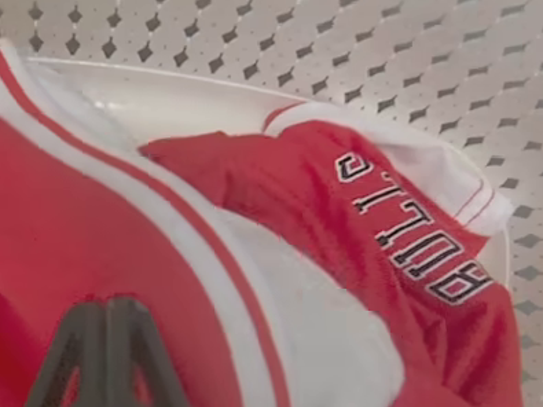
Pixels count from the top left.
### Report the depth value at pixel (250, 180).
Approximately 22.9 cm.

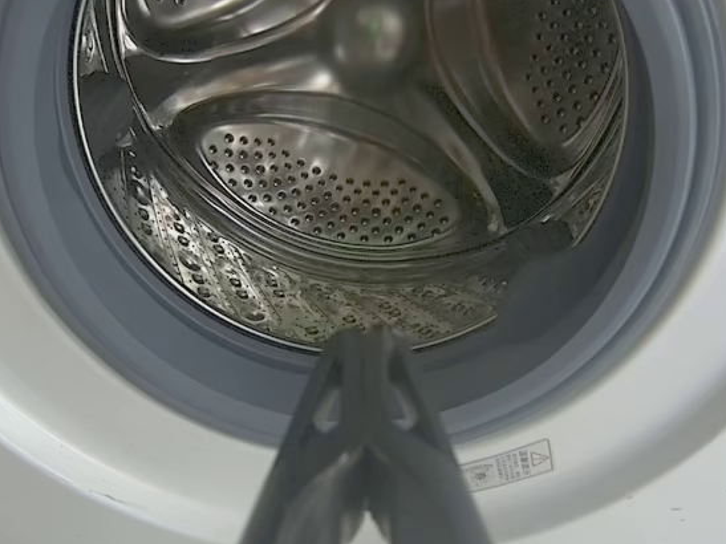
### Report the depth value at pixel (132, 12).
Approximately 65.3 cm.

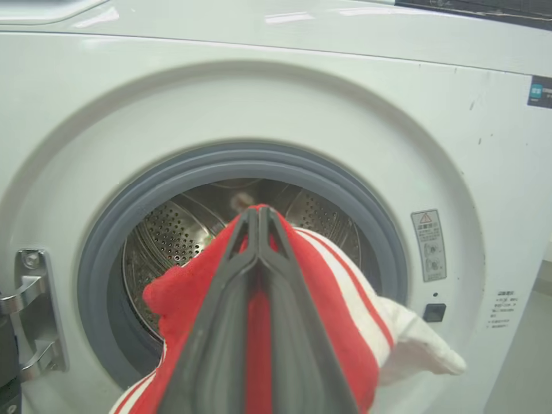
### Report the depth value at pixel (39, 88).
Approximately 19.9 cm.

